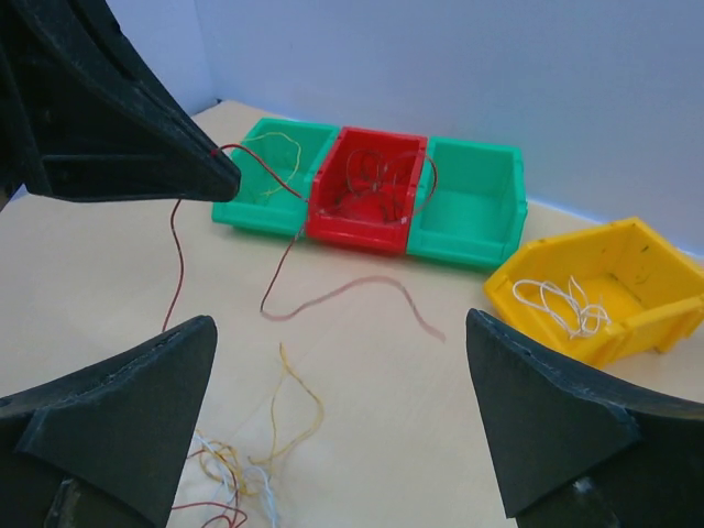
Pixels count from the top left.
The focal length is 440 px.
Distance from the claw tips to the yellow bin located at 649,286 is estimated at 17.2 inches.
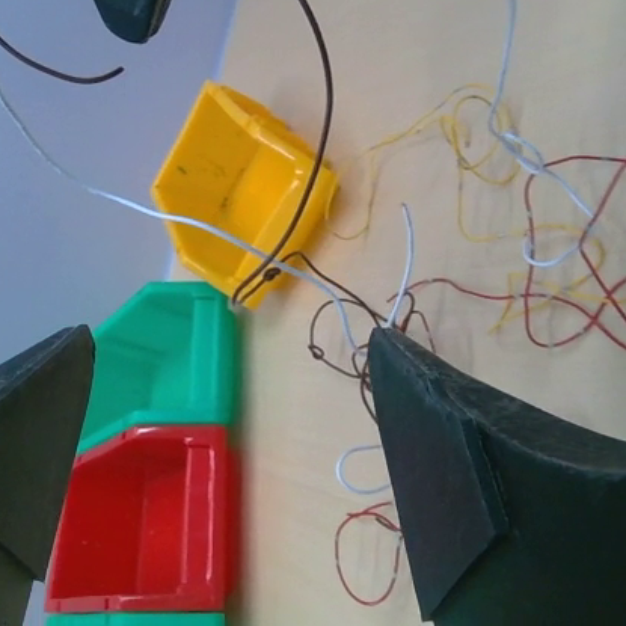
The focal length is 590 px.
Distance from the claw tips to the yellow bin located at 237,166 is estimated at 17.1 inches.
